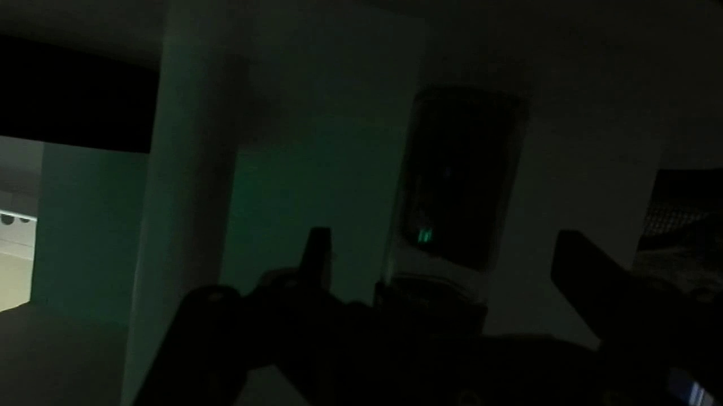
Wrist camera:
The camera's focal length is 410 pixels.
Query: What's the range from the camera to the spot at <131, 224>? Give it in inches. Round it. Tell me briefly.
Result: About 16 inches.
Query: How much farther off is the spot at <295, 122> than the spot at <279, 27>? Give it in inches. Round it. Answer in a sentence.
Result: The spot at <295, 122> is 10 inches farther back.
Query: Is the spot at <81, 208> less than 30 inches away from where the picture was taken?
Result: yes
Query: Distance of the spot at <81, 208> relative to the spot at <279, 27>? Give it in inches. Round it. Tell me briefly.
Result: Best guess: 15 inches.
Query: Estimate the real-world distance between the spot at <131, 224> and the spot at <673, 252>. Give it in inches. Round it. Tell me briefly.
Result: Looks like 37 inches.
